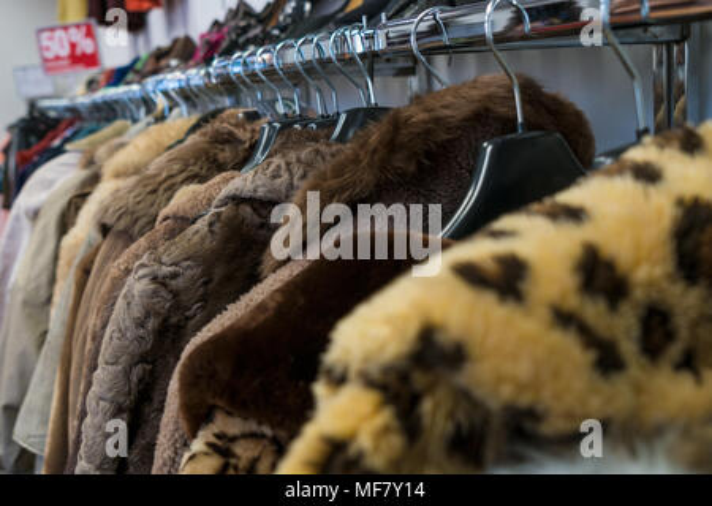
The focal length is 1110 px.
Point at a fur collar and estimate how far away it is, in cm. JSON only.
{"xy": [181, 173], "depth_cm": 200.1}
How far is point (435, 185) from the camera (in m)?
1.598
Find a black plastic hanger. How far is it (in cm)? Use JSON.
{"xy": [369, 101], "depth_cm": 184.9}
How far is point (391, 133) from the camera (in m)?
1.545
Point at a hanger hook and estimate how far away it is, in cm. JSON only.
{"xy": [359, 62], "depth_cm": 182.4}
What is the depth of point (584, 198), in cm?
111.1
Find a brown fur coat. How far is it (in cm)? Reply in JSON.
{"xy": [140, 222], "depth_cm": 195.4}
